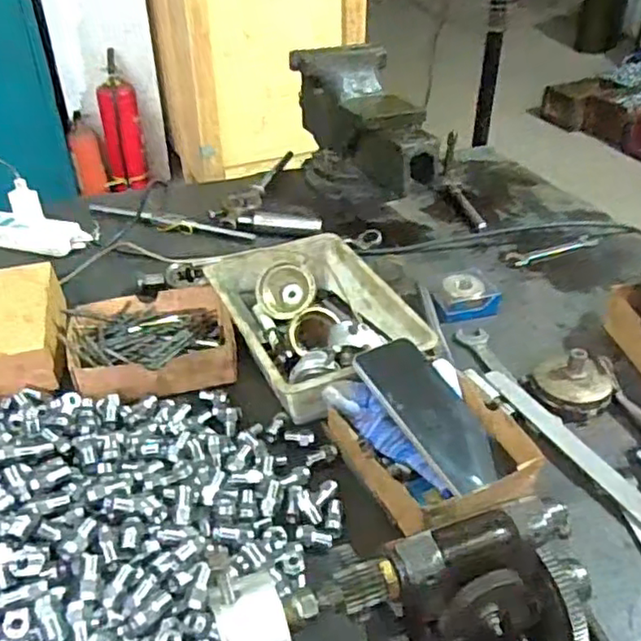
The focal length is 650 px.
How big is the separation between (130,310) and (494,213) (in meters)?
0.587

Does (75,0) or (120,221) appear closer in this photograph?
(120,221)

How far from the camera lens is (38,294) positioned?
2.337ft

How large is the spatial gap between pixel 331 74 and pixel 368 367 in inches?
24.49

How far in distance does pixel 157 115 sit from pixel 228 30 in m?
0.487

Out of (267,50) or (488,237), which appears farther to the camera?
(267,50)

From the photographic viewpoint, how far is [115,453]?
1.850 ft

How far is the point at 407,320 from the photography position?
688 millimetres

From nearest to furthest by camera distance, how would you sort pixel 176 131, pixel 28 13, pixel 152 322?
pixel 152 322 → pixel 28 13 → pixel 176 131

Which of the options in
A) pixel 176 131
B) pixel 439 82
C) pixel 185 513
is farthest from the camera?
pixel 176 131

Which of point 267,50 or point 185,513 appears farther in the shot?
point 267,50

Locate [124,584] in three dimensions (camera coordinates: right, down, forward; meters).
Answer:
(-0.137, 0.185, 0.459)

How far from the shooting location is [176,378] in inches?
26.15

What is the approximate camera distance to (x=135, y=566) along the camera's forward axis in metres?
0.470

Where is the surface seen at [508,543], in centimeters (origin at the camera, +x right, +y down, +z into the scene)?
(10.1, 11.9, 35.0)

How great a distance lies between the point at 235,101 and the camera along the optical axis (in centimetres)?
217.0

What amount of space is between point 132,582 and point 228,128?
1938 millimetres

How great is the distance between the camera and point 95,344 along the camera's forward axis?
697 millimetres

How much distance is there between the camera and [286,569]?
49.2 cm

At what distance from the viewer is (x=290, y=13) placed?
81.29 inches

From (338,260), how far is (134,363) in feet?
0.882

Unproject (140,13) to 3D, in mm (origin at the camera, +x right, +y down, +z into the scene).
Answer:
(-609, -1037, 2208)

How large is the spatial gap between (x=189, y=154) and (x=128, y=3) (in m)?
0.521
